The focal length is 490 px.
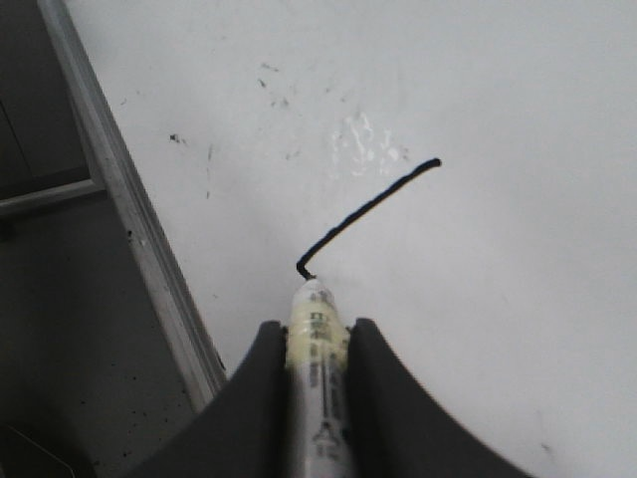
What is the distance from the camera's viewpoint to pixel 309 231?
205 mm

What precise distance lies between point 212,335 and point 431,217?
10.9cm

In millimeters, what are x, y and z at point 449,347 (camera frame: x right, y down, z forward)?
(44, 41, 170)

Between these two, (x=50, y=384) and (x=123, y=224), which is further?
(x=50, y=384)

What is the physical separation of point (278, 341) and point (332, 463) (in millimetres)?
29

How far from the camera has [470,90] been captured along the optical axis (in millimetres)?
180

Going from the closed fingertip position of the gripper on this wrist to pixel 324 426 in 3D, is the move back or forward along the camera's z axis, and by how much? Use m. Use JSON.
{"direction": "back", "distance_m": 0.032}

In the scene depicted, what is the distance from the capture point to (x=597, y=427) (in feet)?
0.474

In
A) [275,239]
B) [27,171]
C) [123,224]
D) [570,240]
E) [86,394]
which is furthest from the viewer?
[27,171]

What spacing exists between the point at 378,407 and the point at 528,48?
14.6cm

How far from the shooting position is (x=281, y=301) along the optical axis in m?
0.206

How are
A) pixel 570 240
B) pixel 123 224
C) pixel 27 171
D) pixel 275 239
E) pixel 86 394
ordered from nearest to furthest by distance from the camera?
pixel 570 240
pixel 275 239
pixel 123 224
pixel 86 394
pixel 27 171

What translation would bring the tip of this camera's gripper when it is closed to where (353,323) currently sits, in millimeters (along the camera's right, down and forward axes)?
(11, 5, 71)

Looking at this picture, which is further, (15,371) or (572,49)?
(15,371)

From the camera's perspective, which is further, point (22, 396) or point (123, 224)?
point (22, 396)

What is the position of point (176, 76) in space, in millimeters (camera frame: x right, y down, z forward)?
(-77, -80, 258)

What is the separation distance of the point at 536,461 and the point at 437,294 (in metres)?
0.059

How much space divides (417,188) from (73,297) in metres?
1.158

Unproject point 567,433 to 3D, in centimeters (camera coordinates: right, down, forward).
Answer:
(7.4, 6.2, 14.8)

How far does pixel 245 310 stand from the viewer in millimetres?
213

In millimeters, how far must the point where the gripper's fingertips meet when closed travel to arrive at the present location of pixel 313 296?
16

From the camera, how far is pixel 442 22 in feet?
0.624

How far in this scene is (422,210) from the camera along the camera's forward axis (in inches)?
7.17

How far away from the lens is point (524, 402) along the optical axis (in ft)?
0.509

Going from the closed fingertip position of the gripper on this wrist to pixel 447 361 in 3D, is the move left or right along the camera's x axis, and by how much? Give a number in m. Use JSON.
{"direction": "right", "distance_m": 0.043}

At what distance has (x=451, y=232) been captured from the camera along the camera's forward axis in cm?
17.5

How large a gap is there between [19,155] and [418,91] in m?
1.166
